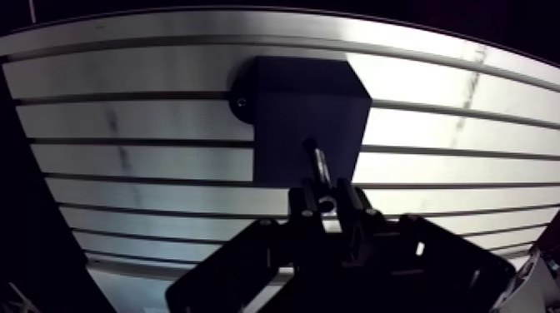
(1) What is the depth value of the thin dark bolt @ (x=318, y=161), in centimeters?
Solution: roughly 19.6 cm
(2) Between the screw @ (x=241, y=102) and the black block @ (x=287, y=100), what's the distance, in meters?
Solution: roughly 0.074 m
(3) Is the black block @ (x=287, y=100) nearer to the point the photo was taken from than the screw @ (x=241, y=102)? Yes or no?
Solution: yes
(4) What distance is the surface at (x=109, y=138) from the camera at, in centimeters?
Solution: roughly 29.2 cm
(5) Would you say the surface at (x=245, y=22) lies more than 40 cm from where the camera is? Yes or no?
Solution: no
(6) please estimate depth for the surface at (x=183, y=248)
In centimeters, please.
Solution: roughly 39.7 cm
